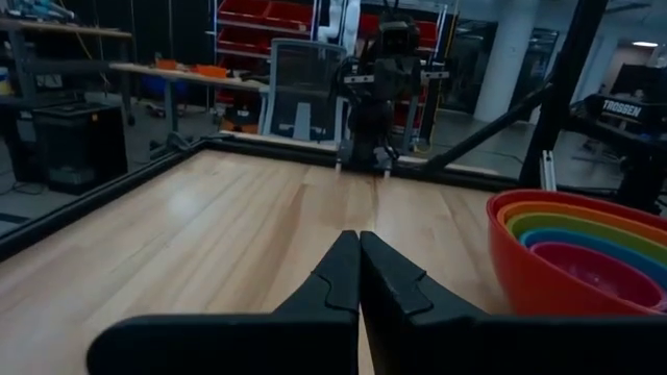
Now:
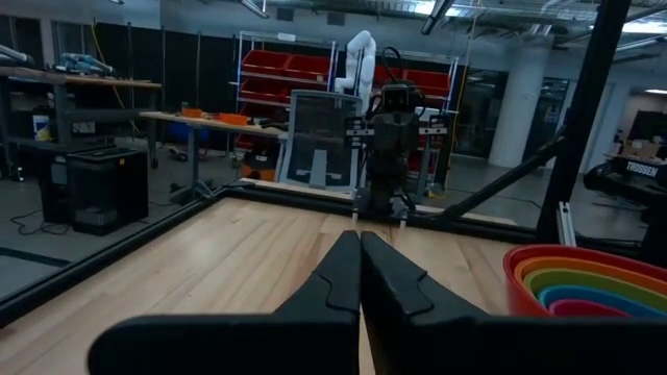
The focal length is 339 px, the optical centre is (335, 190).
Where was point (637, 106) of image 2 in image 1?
[622, 59]
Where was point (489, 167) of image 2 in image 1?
[474, 122]
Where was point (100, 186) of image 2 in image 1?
[73, 144]
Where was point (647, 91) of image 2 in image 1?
[634, 43]
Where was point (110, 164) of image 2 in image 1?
[82, 119]
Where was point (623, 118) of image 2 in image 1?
[608, 71]
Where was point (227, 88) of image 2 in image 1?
[204, 38]
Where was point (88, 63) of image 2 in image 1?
[45, 7]
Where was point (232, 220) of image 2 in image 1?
[211, 172]
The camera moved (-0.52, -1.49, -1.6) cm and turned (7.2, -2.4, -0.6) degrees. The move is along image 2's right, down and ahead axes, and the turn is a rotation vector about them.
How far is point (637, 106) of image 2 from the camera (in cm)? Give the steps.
In image 1: (622, 59)
Lens distortion: small
With the camera's turn undone = (622, 59) rotated by (-7.2, 2.4, 0.6) degrees = (636, 105)
Shift in x = 636 - 637 = -1 px, too small to triangulate
Depth by eye ≈ 477.6 cm
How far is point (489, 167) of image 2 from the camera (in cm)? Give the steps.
In image 1: (474, 122)
Lens distortion: small
With the camera's turn undone = (474, 122) rotated by (-7.2, 2.4, 0.6) degrees = (489, 166)
Shift in y = 166 - 167 = -1 px, too small to triangulate
Depth by eye ≈ 530.7 cm
